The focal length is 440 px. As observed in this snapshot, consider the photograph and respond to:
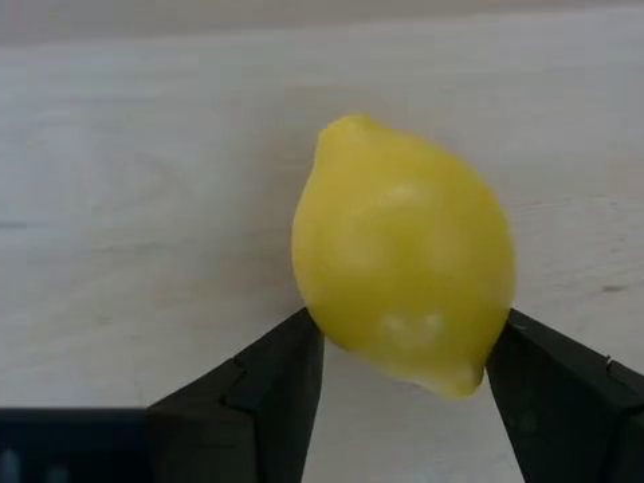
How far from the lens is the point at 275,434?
7.5 cm

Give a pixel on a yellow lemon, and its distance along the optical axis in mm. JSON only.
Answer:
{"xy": [404, 255], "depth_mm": 82}

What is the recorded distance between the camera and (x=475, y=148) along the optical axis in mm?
111

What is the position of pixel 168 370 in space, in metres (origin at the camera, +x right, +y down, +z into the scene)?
(-0.039, 0.033, 0.114)

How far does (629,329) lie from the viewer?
4.87 inches

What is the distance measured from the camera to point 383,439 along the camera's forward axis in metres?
0.123

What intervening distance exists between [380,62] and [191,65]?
4.5 cm

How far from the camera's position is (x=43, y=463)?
3.9 cm

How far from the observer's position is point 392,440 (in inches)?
4.84

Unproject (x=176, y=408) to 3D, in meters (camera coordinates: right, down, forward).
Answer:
(-0.019, 0.022, 0.059)

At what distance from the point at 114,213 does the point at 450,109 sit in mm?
86

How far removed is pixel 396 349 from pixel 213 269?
5.1cm

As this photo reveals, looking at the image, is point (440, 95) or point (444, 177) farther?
point (440, 95)

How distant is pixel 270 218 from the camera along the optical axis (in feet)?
0.359

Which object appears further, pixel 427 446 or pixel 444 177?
pixel 427 446

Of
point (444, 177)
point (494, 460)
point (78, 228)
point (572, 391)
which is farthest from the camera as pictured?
point (494, 460)

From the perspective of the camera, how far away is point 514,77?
109mm

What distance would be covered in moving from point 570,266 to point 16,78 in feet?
0.478
